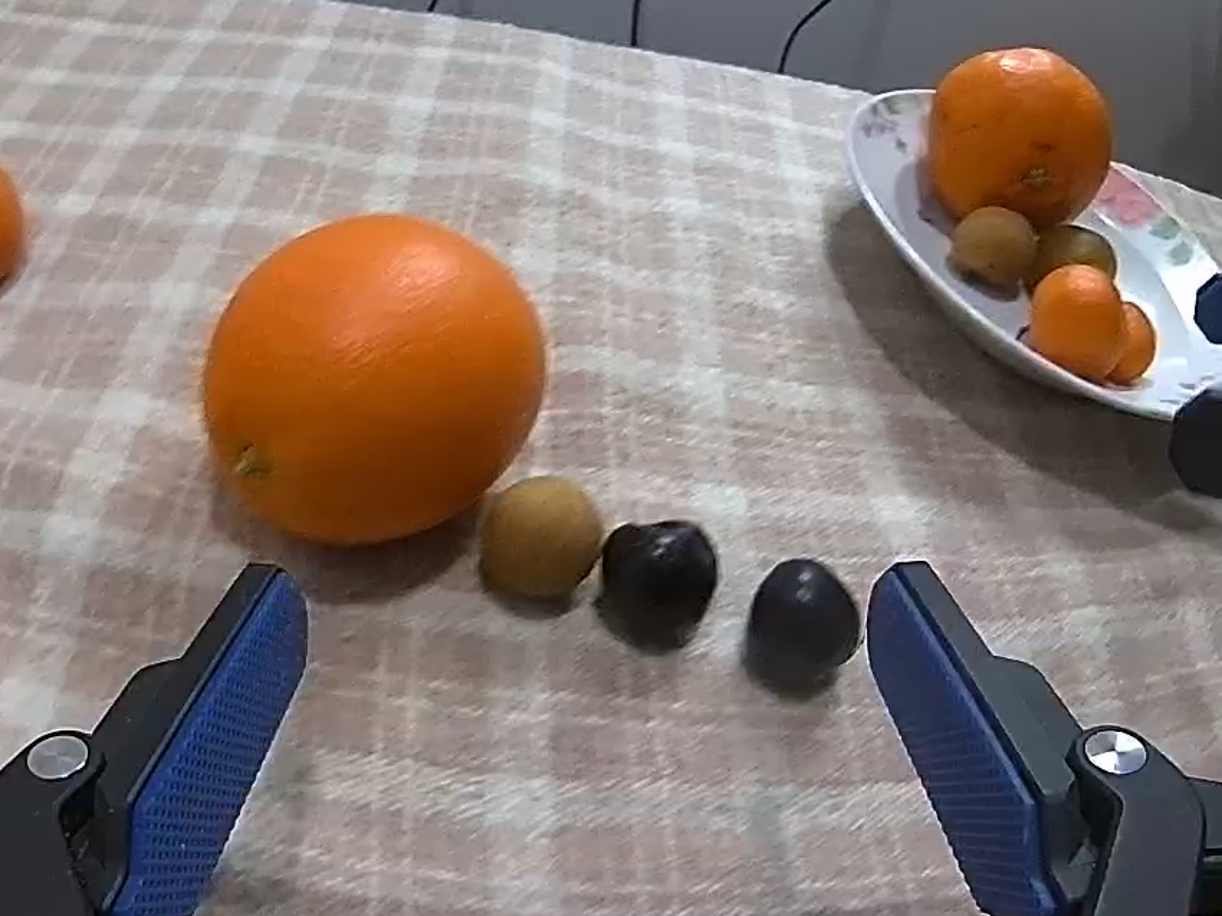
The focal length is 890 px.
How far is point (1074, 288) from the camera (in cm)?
25.1
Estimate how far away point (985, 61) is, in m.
0.286
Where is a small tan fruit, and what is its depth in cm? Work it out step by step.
Pixel: (539, 528)
Endpoints: (480, 537), (603, 537)
Size in the image = 603 - 480 = 123 px
Real size: about 2.4 cm
Distance = focal length * real size / size in the image = 890 * 2.4 / 123 = 17.4 cm
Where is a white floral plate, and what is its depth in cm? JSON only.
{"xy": [1163, 262], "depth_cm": 31.2}
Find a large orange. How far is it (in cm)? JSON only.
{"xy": [373, 386], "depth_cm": 14.9}
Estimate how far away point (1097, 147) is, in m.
0.278
